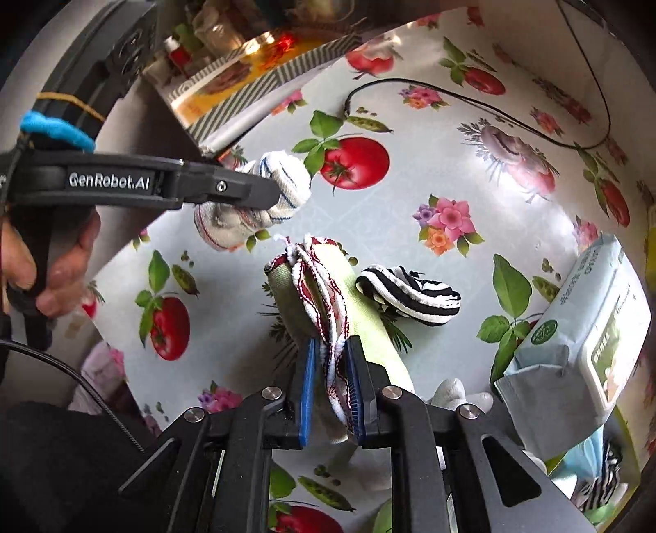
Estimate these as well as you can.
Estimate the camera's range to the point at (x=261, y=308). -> Around 20.7 centimeters
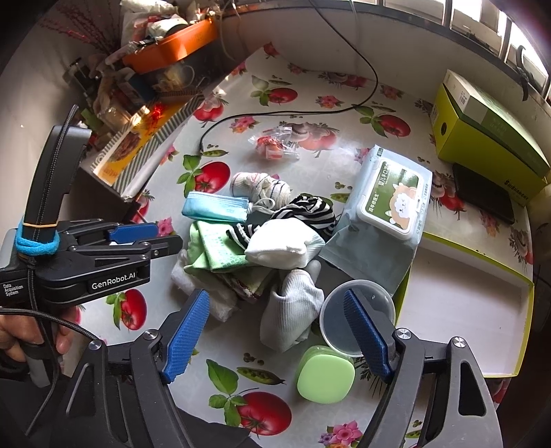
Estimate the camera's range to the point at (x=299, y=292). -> Around 19.3 centimeters
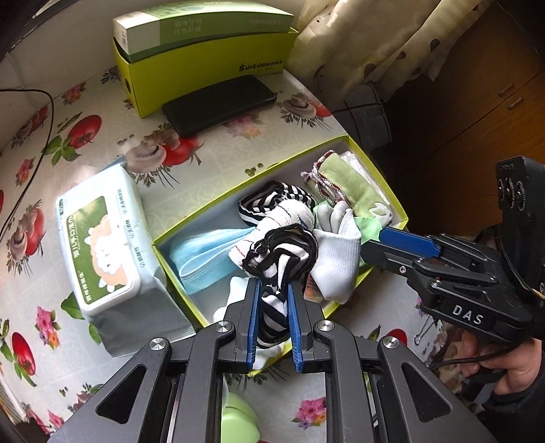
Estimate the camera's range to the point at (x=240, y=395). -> Around 17.3 centimeters
